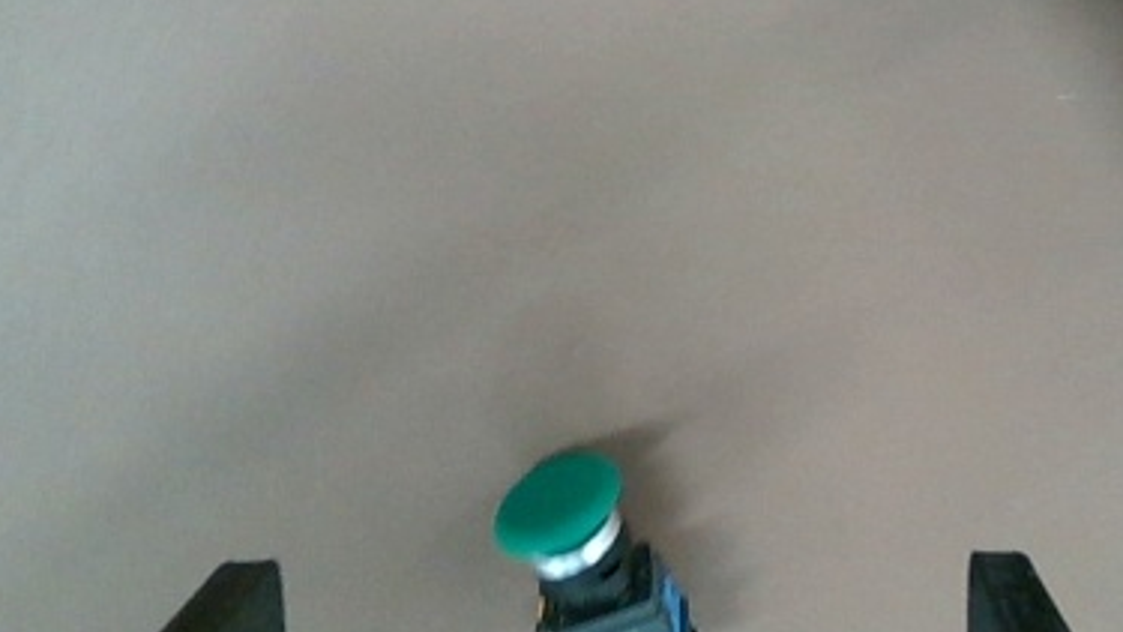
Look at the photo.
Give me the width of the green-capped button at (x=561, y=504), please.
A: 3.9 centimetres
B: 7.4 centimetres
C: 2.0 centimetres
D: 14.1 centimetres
A: 3.9 centimetres

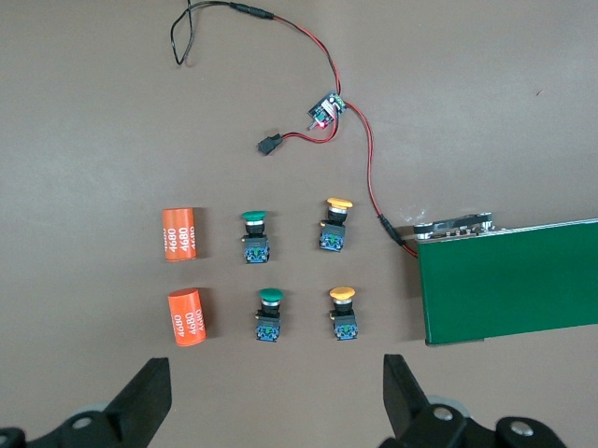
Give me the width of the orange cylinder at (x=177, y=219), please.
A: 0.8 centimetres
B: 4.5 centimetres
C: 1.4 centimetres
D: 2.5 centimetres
B: 4.5 centimetres

